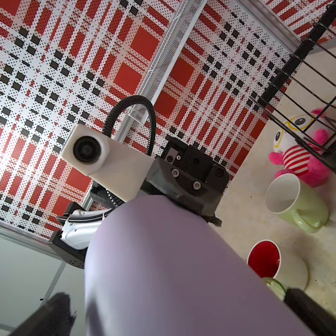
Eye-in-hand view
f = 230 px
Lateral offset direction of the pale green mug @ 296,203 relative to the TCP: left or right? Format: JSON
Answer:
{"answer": "right"}
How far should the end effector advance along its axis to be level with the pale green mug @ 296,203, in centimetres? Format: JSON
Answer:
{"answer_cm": 28.7}
